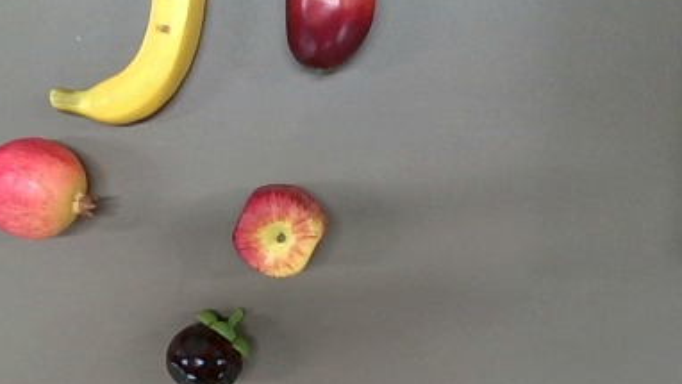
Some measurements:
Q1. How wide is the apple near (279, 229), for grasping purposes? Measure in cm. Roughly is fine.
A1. 6 cm

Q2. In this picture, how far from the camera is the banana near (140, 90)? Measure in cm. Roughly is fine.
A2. 51 cm

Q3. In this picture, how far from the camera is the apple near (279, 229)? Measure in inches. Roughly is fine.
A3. 20 in

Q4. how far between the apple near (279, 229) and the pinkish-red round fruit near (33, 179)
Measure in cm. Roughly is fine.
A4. 18 cm

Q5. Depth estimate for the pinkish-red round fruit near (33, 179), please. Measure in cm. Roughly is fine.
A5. 50 cm

